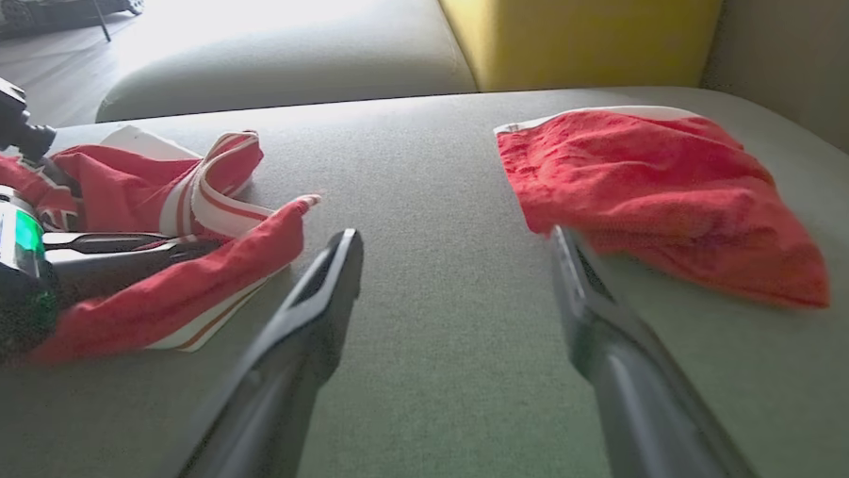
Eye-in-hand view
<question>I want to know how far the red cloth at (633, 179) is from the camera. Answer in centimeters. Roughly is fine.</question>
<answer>27 cm</answer>
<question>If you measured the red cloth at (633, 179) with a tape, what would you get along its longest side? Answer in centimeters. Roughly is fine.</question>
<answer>19 cm</answer>
